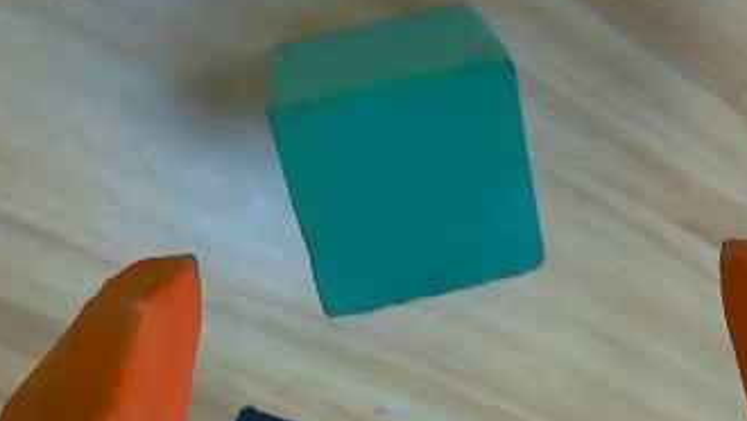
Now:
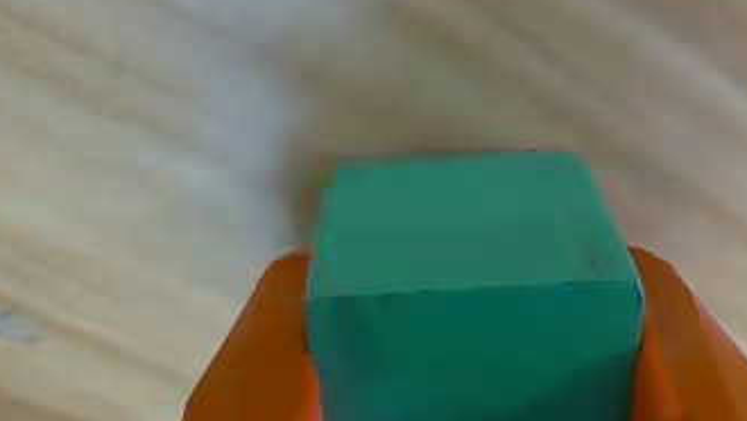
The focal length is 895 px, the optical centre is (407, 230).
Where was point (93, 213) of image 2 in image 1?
[41, 114]
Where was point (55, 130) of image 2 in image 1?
[8, 39]
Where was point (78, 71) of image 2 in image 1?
out of view
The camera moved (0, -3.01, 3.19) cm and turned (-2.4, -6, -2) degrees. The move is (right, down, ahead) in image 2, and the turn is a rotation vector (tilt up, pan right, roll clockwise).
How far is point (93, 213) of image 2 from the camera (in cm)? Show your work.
Match in image 1: (41, 114)
Lens distortion: small
Corrected for the turn = (41, 114) rotated by (2.4, 6, 2) degrees = (149, 70)
Parallax in y = 70 - 213 = -143 px
Pixels from centre = 70 - 230 = -160 px
Depth = (focal length × move down - pixels from centre × move ahead) / parallax = (895 × (-3.01) - (-160) × 3.19) / (-143) = (-2693.95 - (-510.4)) / (-143) = -2183.55 / (-143) = 15.3 cm
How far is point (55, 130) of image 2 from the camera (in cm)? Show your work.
Match in image 1: (8, 39)
Lens distortion: small
Corrected for the turn = (8, 39) rotated by (2.4, 6, 2) degrees = (120, -4)
Parallax in y = -4 - 130 = -134 px
Pixels from centre = -4 - 230 = -234 px
Depth = (focal length × move down - pixels from centre × move ahead) / parallax = (895 × (-3.01) - (-234) × 3.19) / (-134) = (-2693.95 - (-746.46)) / (-134) = -1947.49 / (-134) = 14.5 cm
